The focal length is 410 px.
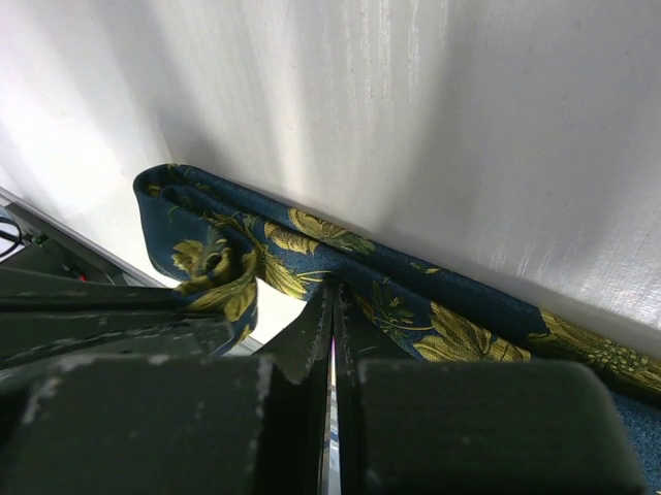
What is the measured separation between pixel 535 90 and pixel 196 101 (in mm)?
115

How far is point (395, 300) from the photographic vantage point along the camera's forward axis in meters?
0.124

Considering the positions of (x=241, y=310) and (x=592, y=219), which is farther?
(x=241, y=310)

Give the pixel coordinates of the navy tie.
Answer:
(434,319)

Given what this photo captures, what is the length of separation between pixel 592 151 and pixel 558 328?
45mm

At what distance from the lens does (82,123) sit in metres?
0.211

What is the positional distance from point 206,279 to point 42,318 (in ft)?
0.161

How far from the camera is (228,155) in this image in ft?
0.509

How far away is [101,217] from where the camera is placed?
0.934 feet

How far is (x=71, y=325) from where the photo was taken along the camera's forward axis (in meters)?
0.105

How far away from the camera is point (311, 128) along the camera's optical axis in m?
0.123

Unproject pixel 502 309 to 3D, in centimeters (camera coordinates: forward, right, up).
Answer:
(10.8, 4.6, -1.5)

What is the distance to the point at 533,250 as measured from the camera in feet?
0.348

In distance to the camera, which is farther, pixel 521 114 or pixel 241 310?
pixel 241 310

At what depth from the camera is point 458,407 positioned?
0.030 metres

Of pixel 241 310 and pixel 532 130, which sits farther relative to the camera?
pixel 241 310

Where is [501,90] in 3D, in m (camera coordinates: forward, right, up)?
(0.086, 0.037, 0.036)

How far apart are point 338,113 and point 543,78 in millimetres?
54
